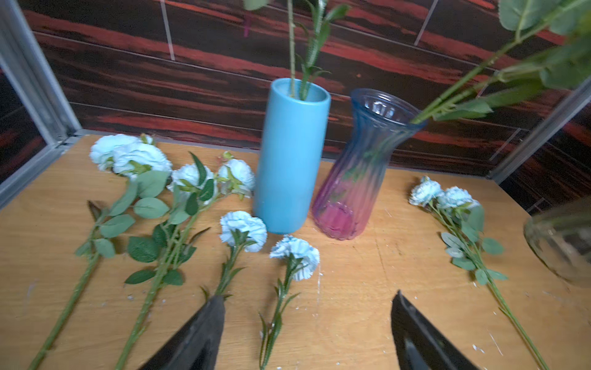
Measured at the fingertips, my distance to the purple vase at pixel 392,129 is 208 mm.
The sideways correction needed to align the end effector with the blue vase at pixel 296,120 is 7 mm left.
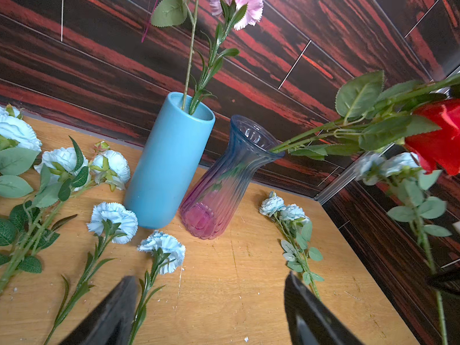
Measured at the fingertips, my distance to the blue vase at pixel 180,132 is 186 mm.
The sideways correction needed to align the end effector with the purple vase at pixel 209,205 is 7 mm right.
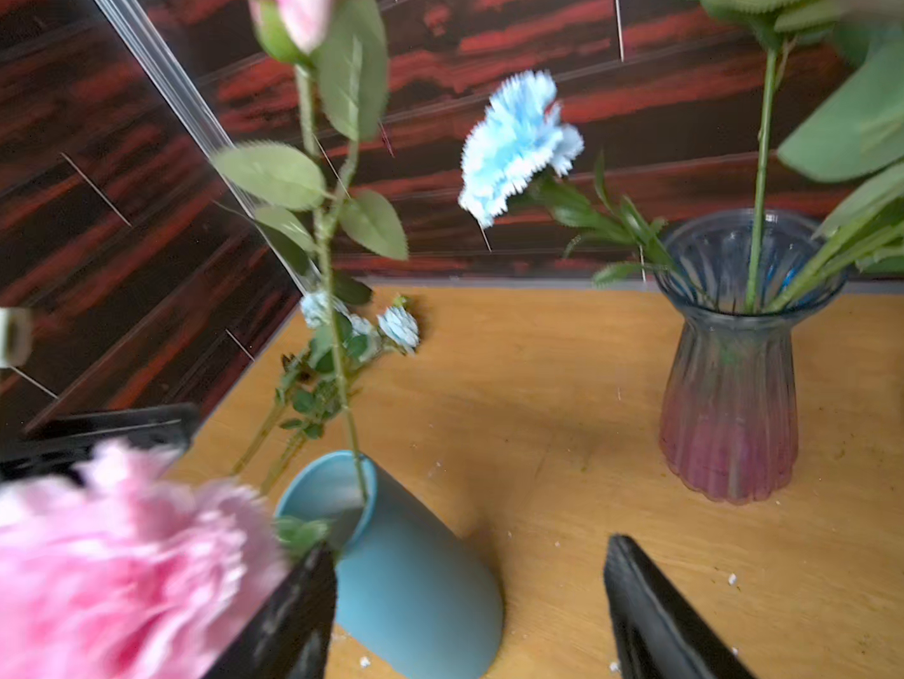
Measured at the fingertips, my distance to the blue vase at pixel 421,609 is 216 mm.
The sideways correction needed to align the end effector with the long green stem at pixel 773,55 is 178 mm right.
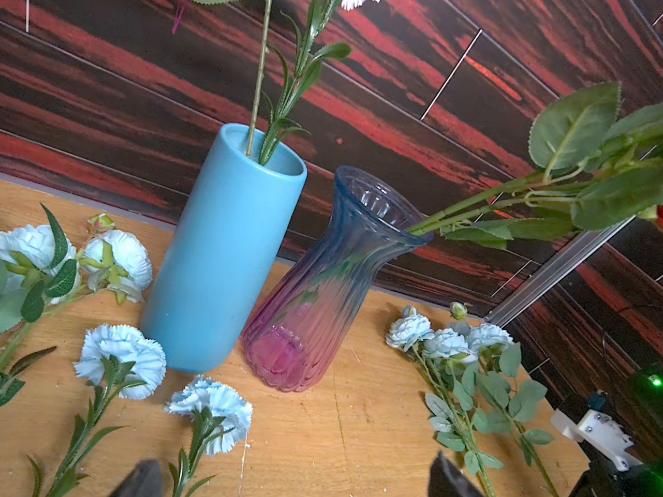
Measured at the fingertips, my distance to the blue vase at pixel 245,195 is 184 mm.
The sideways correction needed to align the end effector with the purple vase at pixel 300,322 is 14 mm right.
